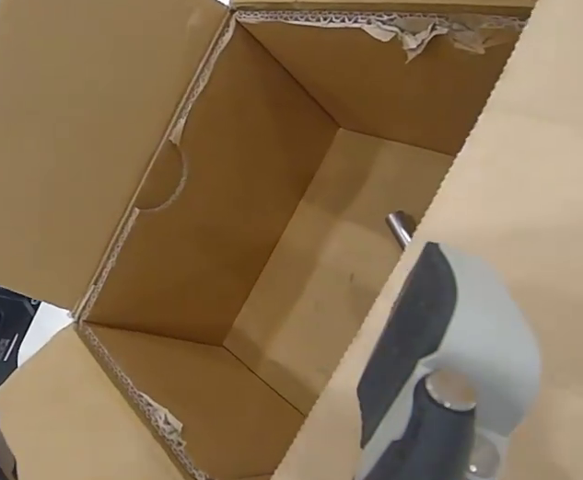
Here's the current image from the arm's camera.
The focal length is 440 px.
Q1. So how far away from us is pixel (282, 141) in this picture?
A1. Roughly 339 millimeters.

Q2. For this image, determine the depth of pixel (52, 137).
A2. Roughly 244 millimeters.

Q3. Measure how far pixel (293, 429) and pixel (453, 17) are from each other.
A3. Roughly 252 millimeters.

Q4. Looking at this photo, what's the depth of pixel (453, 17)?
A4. Roughly 190 millimeters.

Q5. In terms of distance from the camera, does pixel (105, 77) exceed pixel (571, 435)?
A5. Yes.

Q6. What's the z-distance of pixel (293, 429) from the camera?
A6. Roughly 301 millimeters.

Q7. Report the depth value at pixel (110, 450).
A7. Roughly 209 millimeters.

